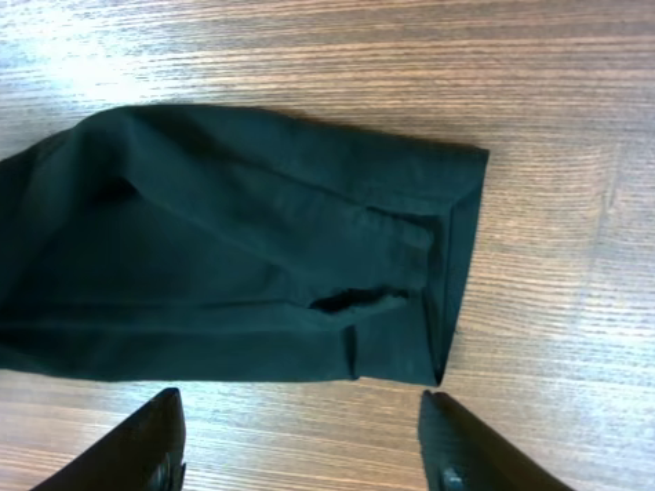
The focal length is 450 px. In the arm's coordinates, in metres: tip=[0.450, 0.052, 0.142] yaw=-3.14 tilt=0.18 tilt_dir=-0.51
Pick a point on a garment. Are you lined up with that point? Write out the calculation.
Garment: pixel (222, 243)
Spot straight below the gripper: (353, 234)
Gap right in the picture ≈ -0.068 m
Gap up in the picture ≈ -0.013 m
Picture right, in the arm's axes = (cos(yaw), sin(yaw)) = (cos(-3.14), sin(-3.14)) = (-1.000, -0.002)
Picture up, in the arm's axes = (-sin(yaw), cos(yaw)) = (0.002, -1.000)
Move = gap right × picture right + gap up × picture up = -0.068 × (-1.000, -0.002) + (-0.013) × (0.002, -1.000) = (0.068, 0.013) m
Goal = tip + move = (0.450, 0.052) + (0.068, 0.013) = (0.518, 0.065) m
Length of the move = √(0.068² + 0.013²) = 0.069 m
Lined up (within 0.02 m)? 0.069 ≥ 0.02, so no
